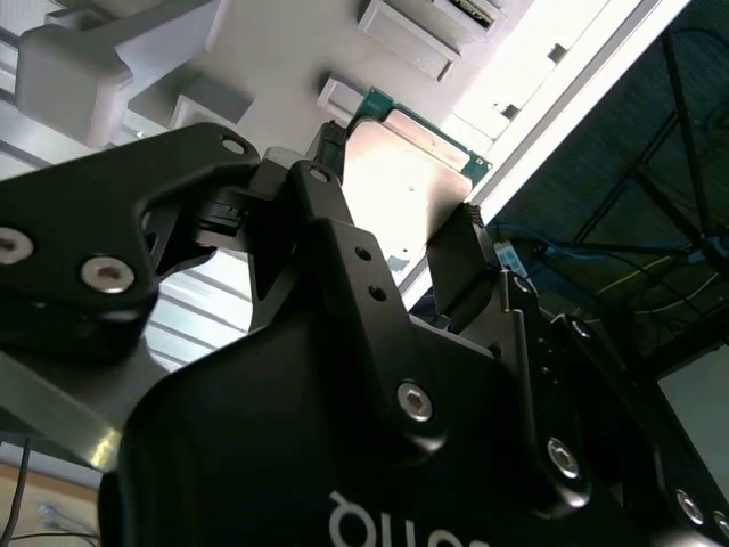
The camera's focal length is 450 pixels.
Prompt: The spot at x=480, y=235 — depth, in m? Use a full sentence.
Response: The z-distance from the camera to the spot at x=480, y=235 is 0.144 m.

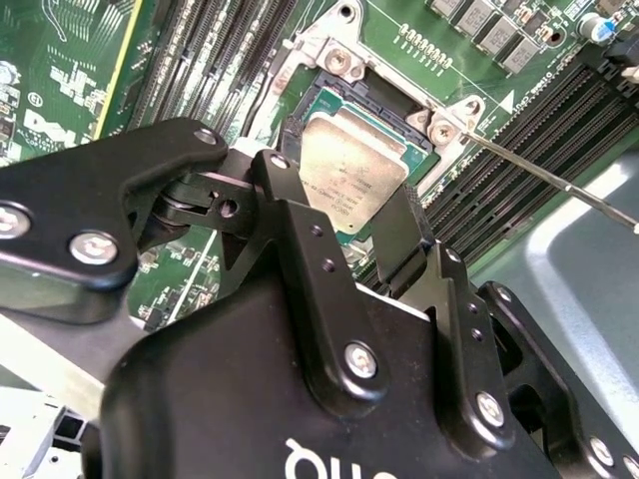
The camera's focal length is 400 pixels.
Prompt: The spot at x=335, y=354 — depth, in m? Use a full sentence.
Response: The z-distance from the camera to the spot at x=335, y=354 is 0.065 m.

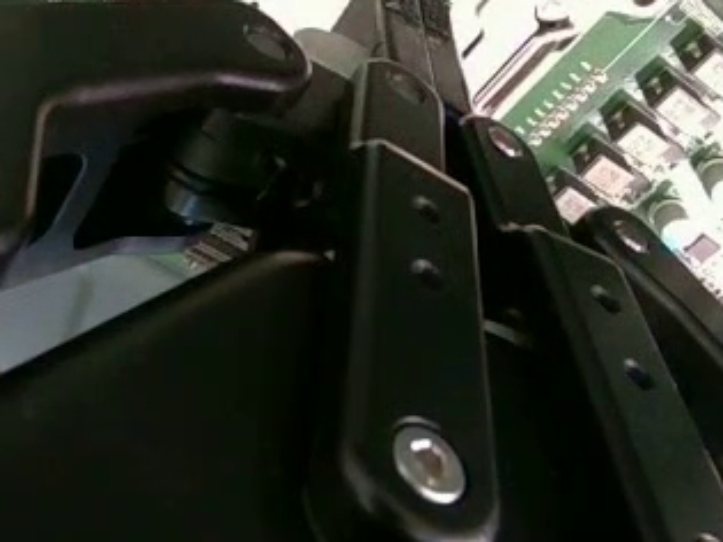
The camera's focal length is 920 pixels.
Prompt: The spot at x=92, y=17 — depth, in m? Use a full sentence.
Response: The z-distance from the camera to the spot at x=92, y=17 is 0.100 m.

